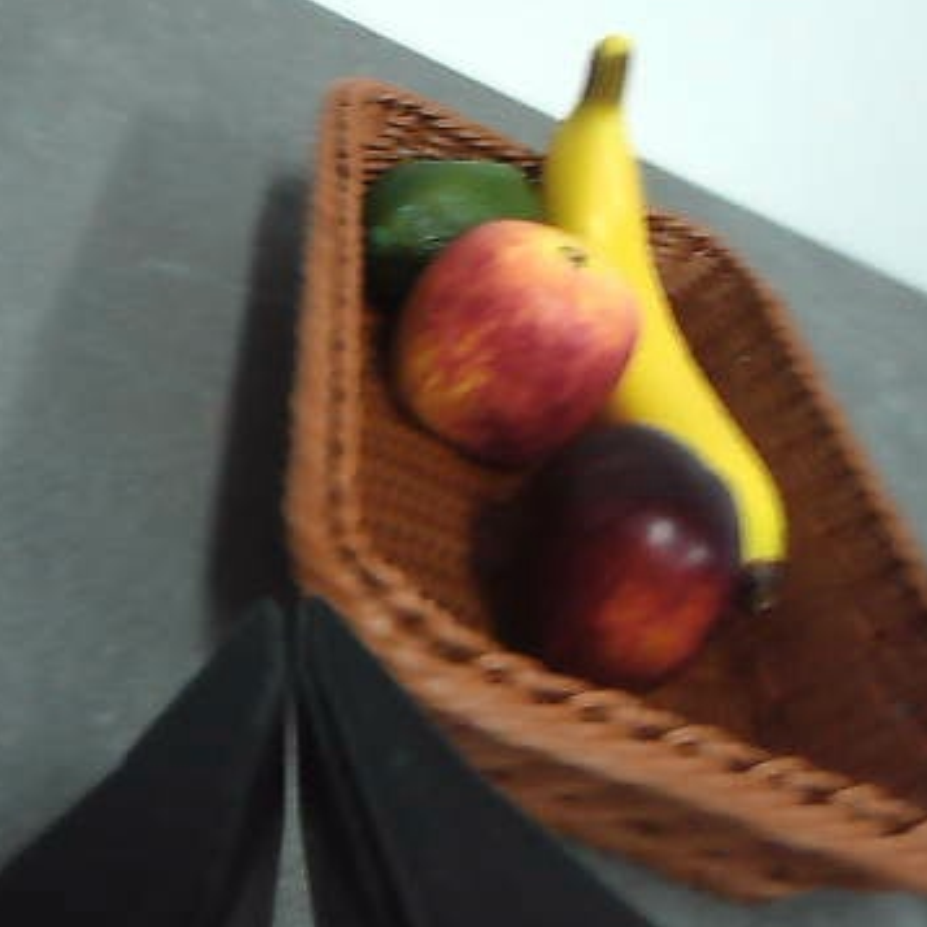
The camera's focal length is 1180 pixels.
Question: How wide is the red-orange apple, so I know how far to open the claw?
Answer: 2.6 inches

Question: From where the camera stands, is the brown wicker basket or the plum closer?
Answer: the plum

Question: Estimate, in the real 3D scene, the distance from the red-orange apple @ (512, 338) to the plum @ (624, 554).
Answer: 3.1 inches

